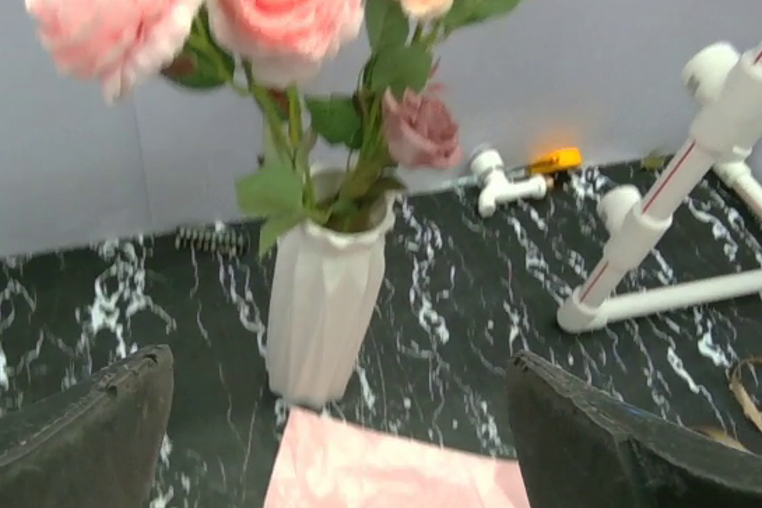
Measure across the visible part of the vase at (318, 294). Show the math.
True size ≈ 7.7 cm
Endpoints: (272, 286), (375, 305)
Size in pixels = √((375 - 272)² + (305 - 286)²) = 105 px
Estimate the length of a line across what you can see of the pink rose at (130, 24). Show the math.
True size ≈ 5.5 cm
Endpoints: (37, 24), (190, 24)
Size in pixels = 190 - 37 = 153 px
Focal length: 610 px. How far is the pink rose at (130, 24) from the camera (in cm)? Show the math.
Depth = focal length · true size / size in pixels = 610 · 5.5 / 153 = 21.9 cm
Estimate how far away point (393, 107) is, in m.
0.328
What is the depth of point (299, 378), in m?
0.514
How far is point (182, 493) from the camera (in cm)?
50.3
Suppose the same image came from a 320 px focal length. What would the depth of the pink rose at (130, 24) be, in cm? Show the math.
Depth = focal length · true size / size in pixels = 320 · 5.5 / 153 = 11.5 cm
